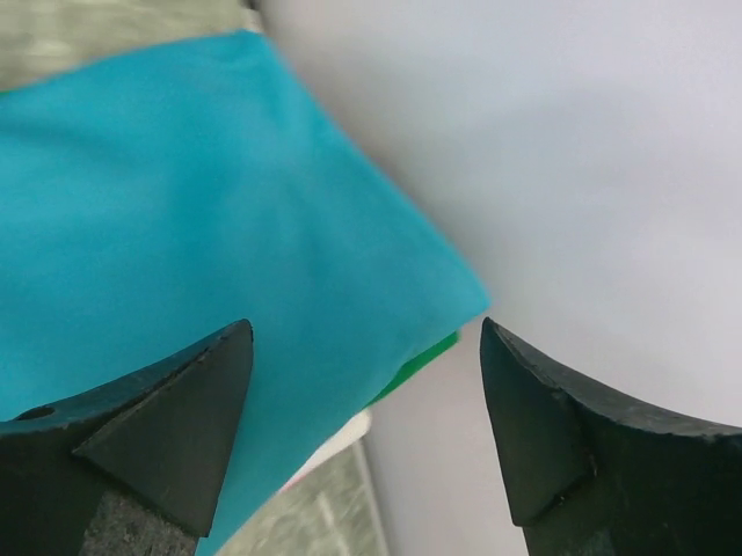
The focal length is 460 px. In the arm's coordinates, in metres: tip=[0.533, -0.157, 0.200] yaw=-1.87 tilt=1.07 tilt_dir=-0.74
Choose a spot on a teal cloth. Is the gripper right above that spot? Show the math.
Teal cloth: pixel (183, 197)
Going straight down, the gripper lands at: (288, 323)
Offset right in the picture ≈ -0.035 m
Offset up in the picture ≈ 0.055 m
Picture right, in the arm's axes = (cos(yaw), sin(yaw)) = (cos(-1.87), sin(-1.87)) = (-0.295, -0.956)
Picture up, in the arm's axes = (-sin(yaw), cos(yaw)) = (0.956, -0.295)
Move = offset right × picture right + offset up × picture up = -0.035 × (-0.295, -0.956) + 0.055 × (0.956, -0.295) = (0.063, 0.017) m
Goal = tip + move = (0.533, -0.157) + (0.063, 0.017) = (0.596, -0.140) m
Distance to move = √(0.063² + 0.017²) = 0.065 m
Lined up (within 0.02 m)? 0.065 ≥ 0.02, so no
